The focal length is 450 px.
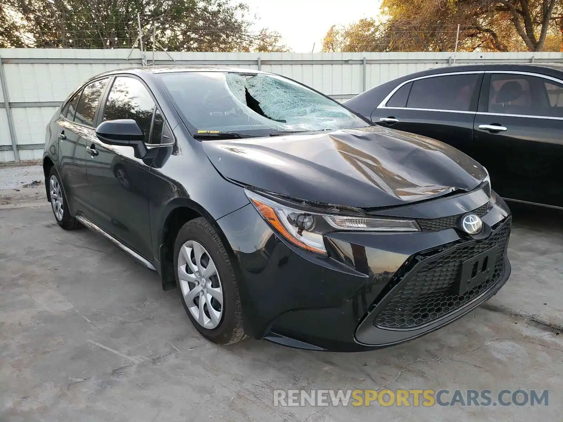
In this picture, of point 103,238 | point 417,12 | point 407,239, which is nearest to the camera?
point 407,239

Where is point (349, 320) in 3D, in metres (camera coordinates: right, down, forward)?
(0.28, 0.45, 1.85)

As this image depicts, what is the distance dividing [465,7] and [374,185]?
853 inches

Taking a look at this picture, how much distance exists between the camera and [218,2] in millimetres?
19984

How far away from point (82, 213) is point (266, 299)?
242 centimetres

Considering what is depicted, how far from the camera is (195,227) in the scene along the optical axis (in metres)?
2.25

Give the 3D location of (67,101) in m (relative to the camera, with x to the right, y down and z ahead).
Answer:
(-2.02, -1.03, 4.24)

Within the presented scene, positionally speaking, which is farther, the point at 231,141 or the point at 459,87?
the point at 459,87

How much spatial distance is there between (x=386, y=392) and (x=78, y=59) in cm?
910

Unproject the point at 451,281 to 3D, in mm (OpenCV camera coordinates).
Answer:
(756, 313, 1998)

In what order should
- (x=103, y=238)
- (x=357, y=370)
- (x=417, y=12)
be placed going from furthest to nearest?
(x=417, y=12) > (x=103, y=238) > (x=357, y=370)

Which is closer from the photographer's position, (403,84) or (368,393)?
(368,393)

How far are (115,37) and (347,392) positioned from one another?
1732 cm

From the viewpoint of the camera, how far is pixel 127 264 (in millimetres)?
3553

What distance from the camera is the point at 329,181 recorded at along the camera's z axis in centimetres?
201

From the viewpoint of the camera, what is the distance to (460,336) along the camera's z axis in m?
2.45

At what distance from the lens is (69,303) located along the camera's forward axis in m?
2.94

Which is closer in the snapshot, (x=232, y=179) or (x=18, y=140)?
(x=232, y=179)

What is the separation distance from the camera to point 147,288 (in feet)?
10.3

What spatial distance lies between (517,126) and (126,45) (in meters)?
15.4

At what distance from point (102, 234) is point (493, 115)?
341 centimetres

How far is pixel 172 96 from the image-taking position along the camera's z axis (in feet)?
8.89

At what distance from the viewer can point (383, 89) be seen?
15.7ft
